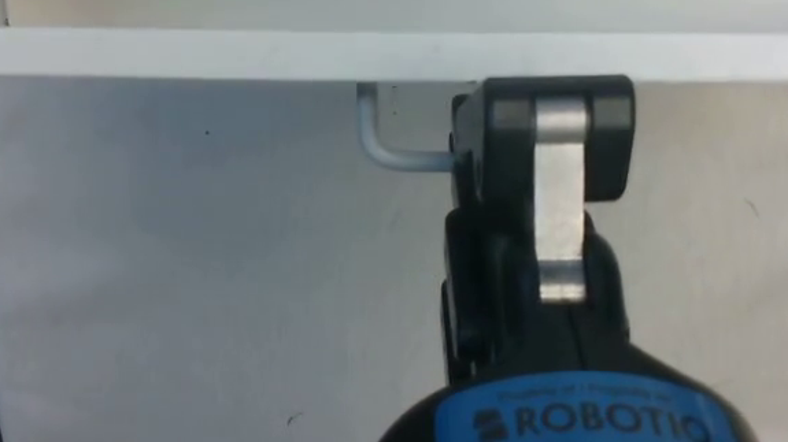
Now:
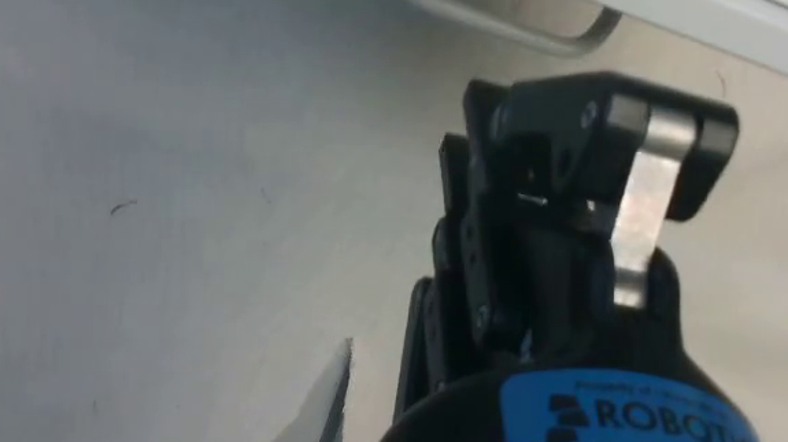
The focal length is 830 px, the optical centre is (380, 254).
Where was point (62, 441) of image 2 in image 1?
out of view
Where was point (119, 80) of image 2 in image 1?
[266, 333]
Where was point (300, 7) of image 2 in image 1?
[376, 249]
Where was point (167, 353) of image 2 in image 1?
out of view
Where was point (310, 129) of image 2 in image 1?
[410, 330]
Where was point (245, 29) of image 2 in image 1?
[342, 275]
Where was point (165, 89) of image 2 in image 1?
[298, 331]
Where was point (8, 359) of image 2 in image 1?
out of view
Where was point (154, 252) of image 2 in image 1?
out of view
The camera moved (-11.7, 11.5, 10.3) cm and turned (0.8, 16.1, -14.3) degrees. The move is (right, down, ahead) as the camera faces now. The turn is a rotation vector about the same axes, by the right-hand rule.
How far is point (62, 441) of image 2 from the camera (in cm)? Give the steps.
Match in image 1: out of view, so can't triangulate
Estimated depth ≈ 51.2 cm
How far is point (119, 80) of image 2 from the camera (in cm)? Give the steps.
Match in image 1: (266, 333)
Lens distortion: small
With the camera's turn undone = (266, 333) rotated by (-0.8, -16.1, 14.3) degrees = (-6, 288)
Shift in y = 288 - 80 = 208 px
Pixels from centre = 288 - 254 = 34 px
Depth = (focal length · move down - pixels from centre · move ahead) / shift = (830 · 11.5 - 34 · 10.3) / 208 = (9545 - 350.2) / 208 = 9194.8 / 208 = 44.2 cm
